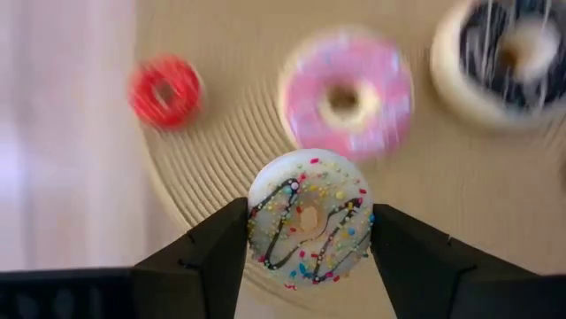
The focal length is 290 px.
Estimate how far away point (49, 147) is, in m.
0.214
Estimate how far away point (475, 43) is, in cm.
15.7
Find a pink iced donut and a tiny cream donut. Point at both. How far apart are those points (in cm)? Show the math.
Pink iced donut: pixel (345, 83), depth ≈ 17.1 cm
Tiny cream donut: pixel (309, 198), depth ≈ 9.4 cm
Offset across the image ≈ 6.5 cm
Depth offset = 17.1 − 9.4 = 7.7 cm
Distance = √(offset across the image² + depth offset²) = √(6.5² + 7.7²) = 10.1 cm
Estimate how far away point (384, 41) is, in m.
0.190
